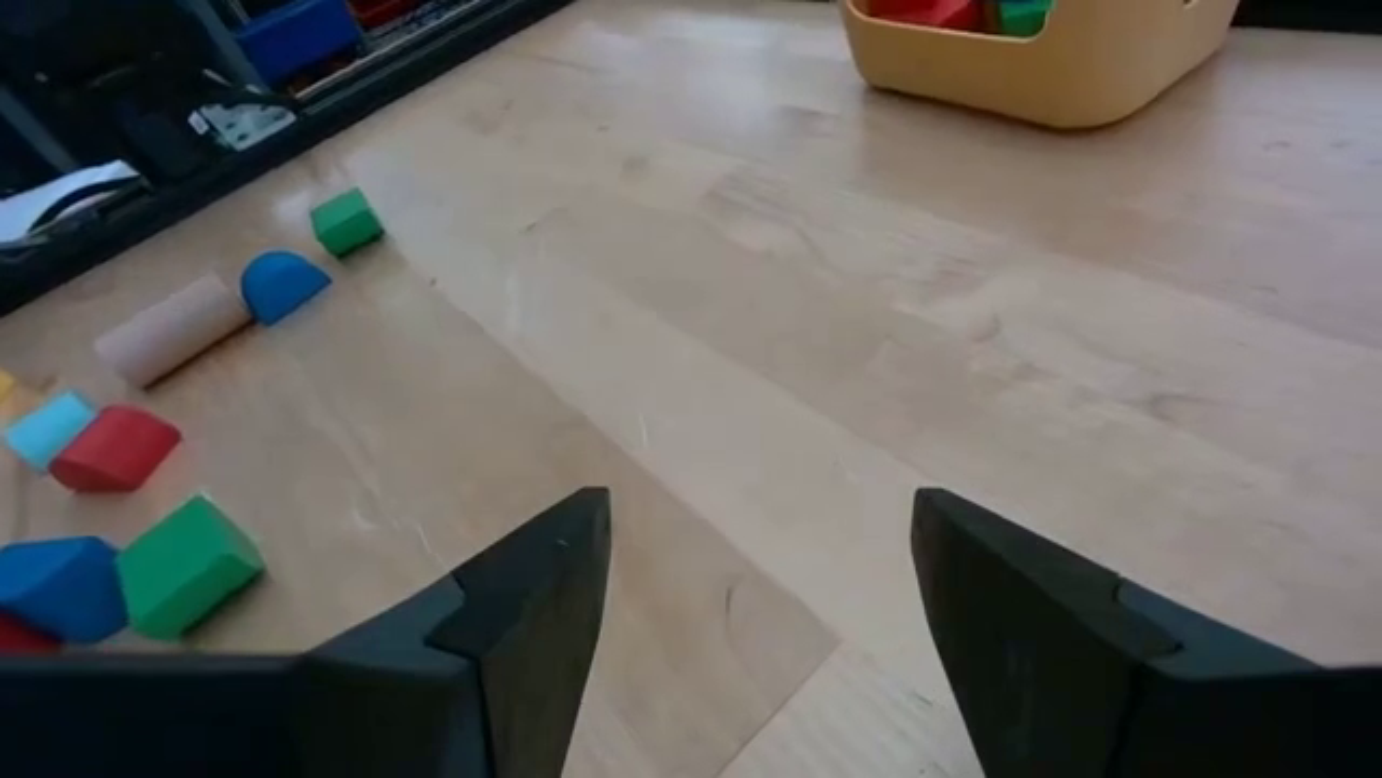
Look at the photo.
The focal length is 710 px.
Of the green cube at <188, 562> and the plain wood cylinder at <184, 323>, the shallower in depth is the green cube.
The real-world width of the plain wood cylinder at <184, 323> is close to 2.9 centimetres.
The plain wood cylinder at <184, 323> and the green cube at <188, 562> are 17.5 centimetres apart.
